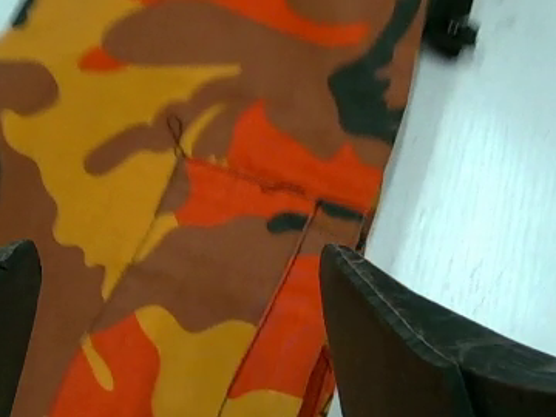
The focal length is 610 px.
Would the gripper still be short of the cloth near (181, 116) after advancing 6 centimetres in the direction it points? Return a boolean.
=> true
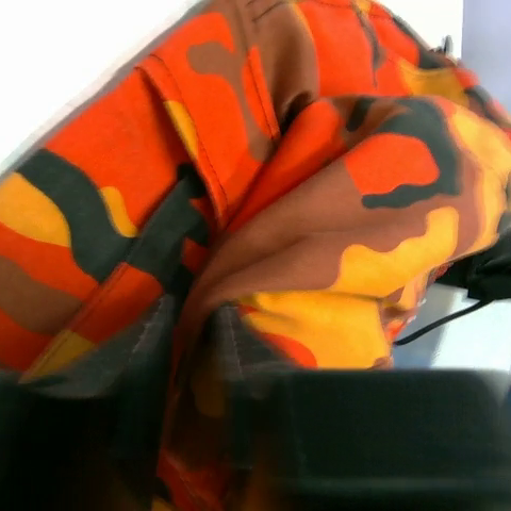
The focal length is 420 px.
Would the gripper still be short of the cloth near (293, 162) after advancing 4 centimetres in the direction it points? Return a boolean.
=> true
